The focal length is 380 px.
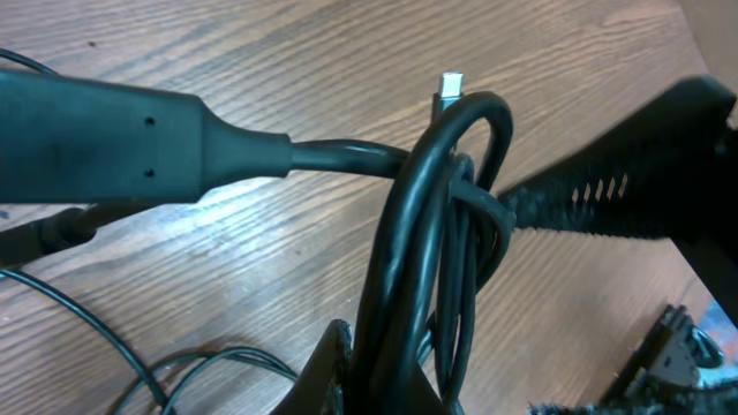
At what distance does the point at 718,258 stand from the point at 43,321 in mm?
324

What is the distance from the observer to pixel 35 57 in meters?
0.228

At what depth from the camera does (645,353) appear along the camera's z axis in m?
0.433

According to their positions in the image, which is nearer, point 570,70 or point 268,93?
point 268,93

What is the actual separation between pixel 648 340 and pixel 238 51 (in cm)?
54.2

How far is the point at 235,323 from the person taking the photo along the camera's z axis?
25.5cm

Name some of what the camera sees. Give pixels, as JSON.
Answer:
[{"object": "looped cables", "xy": [416, 219]}]

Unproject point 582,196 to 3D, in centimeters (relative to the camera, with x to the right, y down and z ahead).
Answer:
(8.0, -0.4, 14.0)

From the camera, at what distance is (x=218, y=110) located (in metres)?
0.272

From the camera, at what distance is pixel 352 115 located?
12.64 inches

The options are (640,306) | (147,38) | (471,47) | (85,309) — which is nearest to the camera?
(85,309)

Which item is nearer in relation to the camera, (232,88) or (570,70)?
(232,88)

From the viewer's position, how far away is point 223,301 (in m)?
0.253

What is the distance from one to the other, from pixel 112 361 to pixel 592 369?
0.441m

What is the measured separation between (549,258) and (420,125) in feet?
0.662

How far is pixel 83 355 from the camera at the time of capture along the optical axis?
0.708 ft

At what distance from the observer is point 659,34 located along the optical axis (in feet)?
1.948

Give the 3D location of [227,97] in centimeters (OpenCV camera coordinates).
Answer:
(-10.5, -8.2, 27.6)
